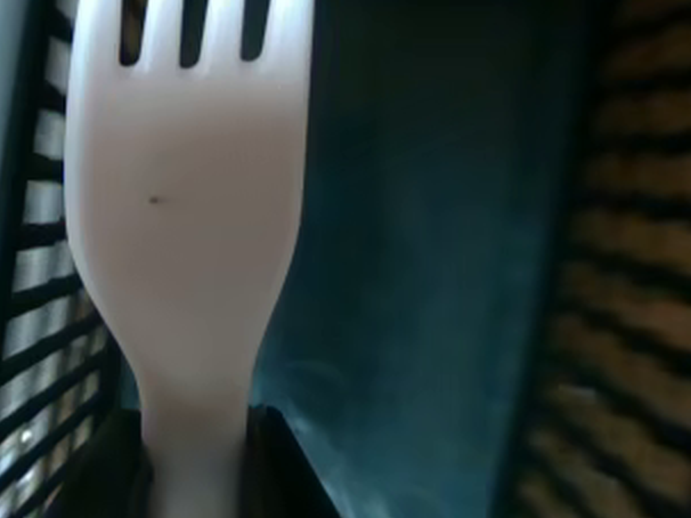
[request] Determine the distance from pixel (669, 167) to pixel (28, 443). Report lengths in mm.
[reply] 139 millimeters
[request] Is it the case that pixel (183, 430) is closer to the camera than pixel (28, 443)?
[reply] Yes
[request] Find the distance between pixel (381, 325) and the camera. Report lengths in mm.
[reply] 199 millimeters
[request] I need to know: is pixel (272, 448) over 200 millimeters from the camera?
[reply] No
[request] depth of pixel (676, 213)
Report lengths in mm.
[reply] 155 millimeters
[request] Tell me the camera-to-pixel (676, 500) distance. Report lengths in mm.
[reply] 147 millimeters
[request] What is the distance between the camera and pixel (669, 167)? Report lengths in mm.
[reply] 159 millimeters
